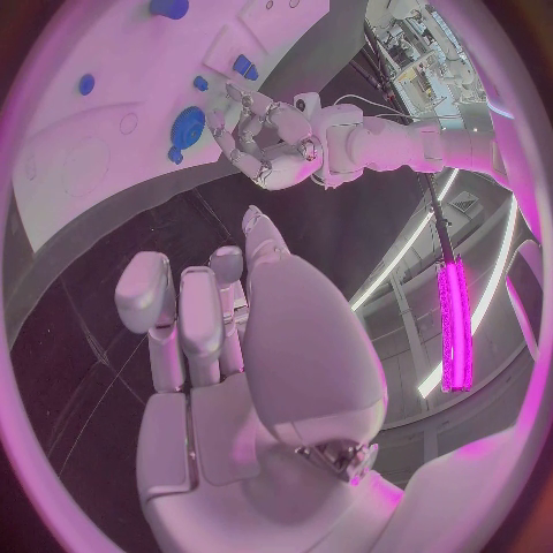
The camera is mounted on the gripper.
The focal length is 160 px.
<question>How much distance lies between pixel [308, 196] and pixel [392, 196], point to point?
(1) 136.7 cm (2) 71.9 cm</question>
<answer>2</answer>
<question>depth of pixel [395, 206]
(1) 164.3 cm (2) 98.2 cm</question>
<answer>2</answer>
<question>Say whether pixel [308, 196] is located less than 69 cm from the camera that shot this.
(1) Yes (2) No</question>
<answer>2</answer>
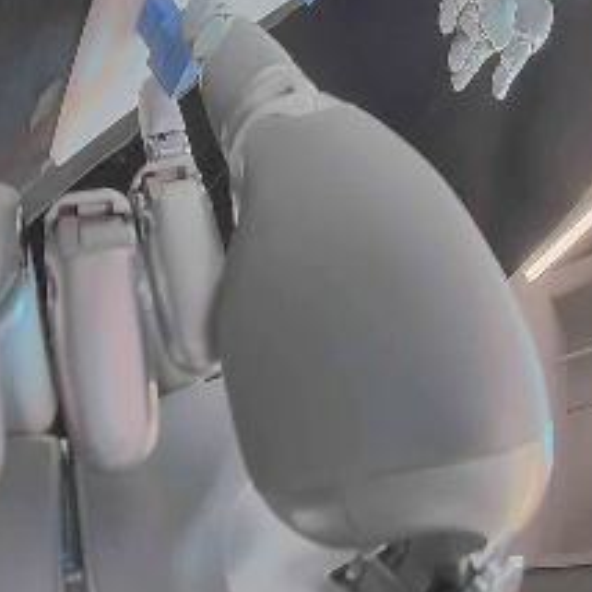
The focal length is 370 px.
<question>How much distance lies between pixel [532, 300] and pixel [34, 89], point to point?
(1) 297.9 cm (2) 608.2 cm (3) 145.9 cm</question>
<answer>1</answer>
<question>depth of pixel [493, 200]
(1) 119.6 cm (2) 373.2 cm (3) 659.5 cm (4) 211.2 cm</question>
<answer>1</answer>
<question>Say whether pixel [502, 250] is located less than 63 cm from the camera that shot this.
(1) Yes (2) No</question>
<answer>2</answer>
